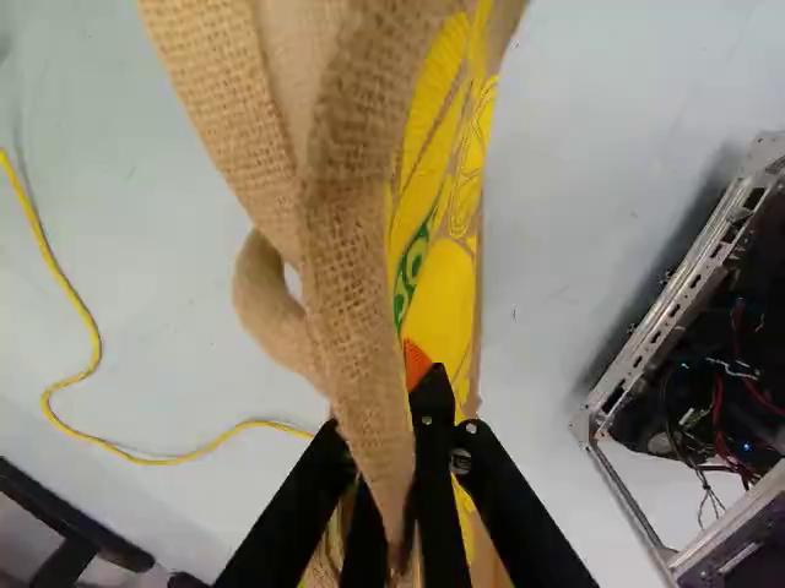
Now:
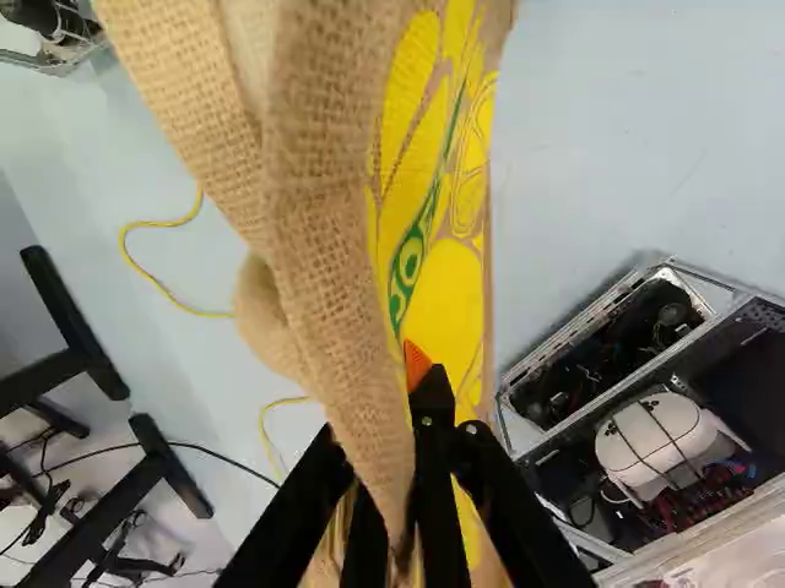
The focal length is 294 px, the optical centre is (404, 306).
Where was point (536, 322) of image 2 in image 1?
[604, 310]
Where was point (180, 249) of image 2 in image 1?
[110, 398]
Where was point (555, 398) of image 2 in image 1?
[686, 419]
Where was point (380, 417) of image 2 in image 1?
moved
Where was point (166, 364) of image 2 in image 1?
[170, 521]
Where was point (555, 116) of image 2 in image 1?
out of view
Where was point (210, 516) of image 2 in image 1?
out of view
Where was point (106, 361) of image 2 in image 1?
[114, 538]
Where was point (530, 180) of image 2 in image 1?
[516, 110]
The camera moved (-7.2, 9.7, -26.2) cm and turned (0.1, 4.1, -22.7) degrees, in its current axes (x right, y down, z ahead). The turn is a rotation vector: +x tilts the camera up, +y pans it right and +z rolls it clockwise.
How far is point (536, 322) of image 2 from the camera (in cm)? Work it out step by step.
In image 1: (604, 310)
Lens distortion: small
With the camera's turn undone = (604, 310) rotated by (-0.1, -4.1, 22.7) degrees = (559, 380)
Disparity in y = 380 - 322 = 58 px
Pixels from centre = 380 - 306 = 74 px
Depth = (focal length * move down - pixels from centre * move ahead) / disparity = (294 * 9.7 - 74 * (-26.2)) / 58 = (2851.8 - (-1938.8)) / 58 = 4790.6 / 58 = 82.6 cm
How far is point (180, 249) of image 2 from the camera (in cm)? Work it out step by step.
In image 1: (110, 398)
Lens distortion: too large to triangulate
Depth by eye ~ 84.6 cm
